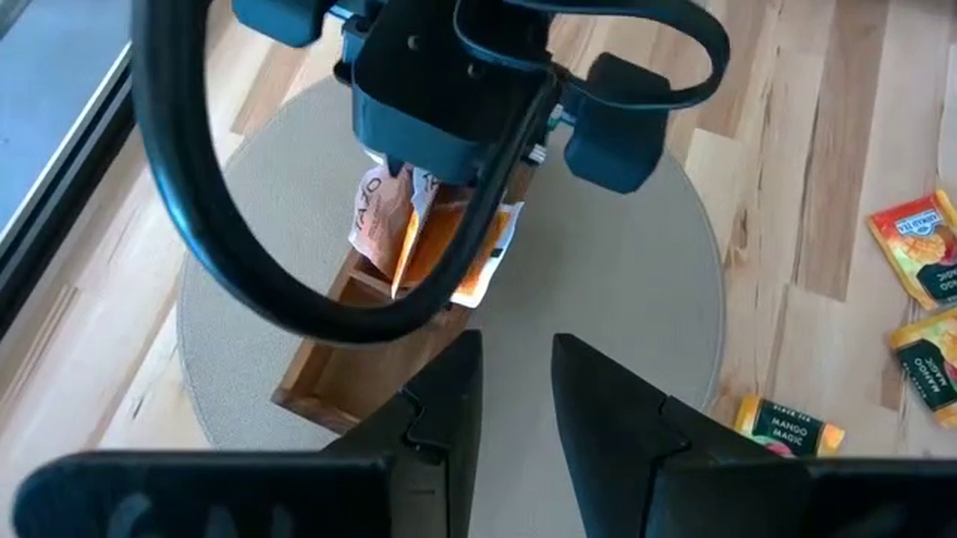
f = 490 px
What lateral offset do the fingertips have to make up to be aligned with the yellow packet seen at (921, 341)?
29.2 centimetres to the right

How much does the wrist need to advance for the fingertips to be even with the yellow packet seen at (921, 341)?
19.9 centimetres

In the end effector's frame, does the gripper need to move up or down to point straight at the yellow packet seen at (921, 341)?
down

